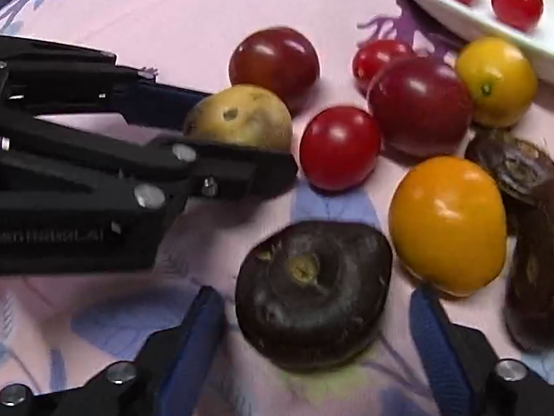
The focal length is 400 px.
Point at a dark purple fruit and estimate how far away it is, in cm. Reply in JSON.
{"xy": [314, 295], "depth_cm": 10.6}
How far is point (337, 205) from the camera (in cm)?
14.7
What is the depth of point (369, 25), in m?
0.219
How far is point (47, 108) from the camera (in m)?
0.121
